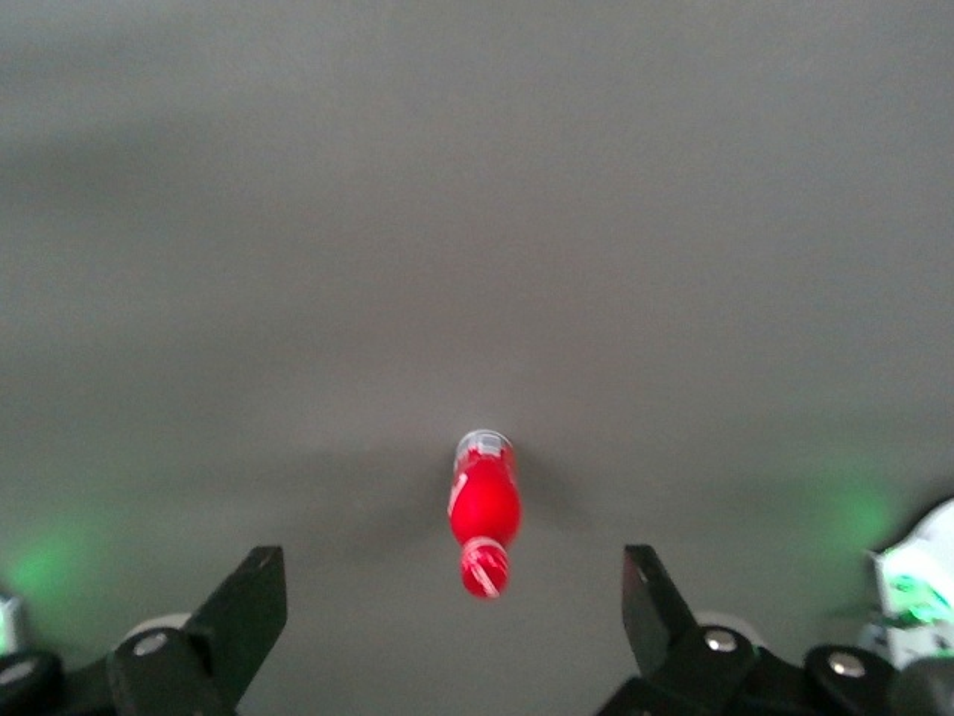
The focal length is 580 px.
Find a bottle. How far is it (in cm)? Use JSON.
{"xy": [485, 498], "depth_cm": 39.5}
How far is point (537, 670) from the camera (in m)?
0.586
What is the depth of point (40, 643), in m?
0.598
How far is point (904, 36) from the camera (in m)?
0.426
